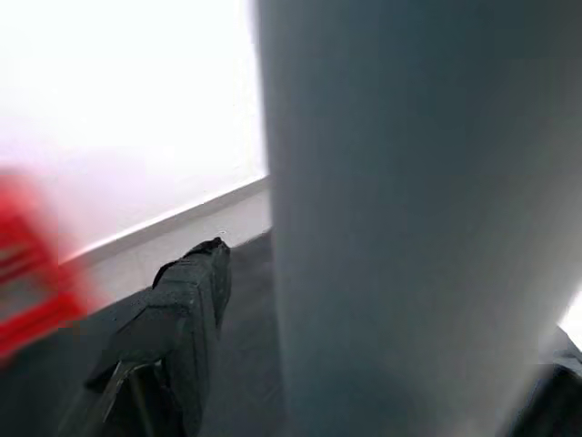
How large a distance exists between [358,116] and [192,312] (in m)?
0.05

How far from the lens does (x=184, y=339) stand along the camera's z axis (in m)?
0.06

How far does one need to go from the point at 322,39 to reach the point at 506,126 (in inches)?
0.96

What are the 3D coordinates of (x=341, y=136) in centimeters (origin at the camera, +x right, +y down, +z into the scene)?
(0.7, -1.0, 5.0)

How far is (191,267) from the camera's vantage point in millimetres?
84

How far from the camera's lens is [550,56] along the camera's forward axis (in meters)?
0.04

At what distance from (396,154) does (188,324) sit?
47mm

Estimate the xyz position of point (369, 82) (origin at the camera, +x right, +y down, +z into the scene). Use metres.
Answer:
(0.009, -0.016, 0.044)

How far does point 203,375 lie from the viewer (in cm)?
7.3

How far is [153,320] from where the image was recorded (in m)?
0.07

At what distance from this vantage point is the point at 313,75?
50 millimetres

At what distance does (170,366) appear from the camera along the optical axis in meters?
0.06

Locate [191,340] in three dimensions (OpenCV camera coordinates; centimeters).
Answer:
(-1.8, 2.3, 6.7)

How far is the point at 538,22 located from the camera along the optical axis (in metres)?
0.04

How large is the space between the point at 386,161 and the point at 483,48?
1.6 cm

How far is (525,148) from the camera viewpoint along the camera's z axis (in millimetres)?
41
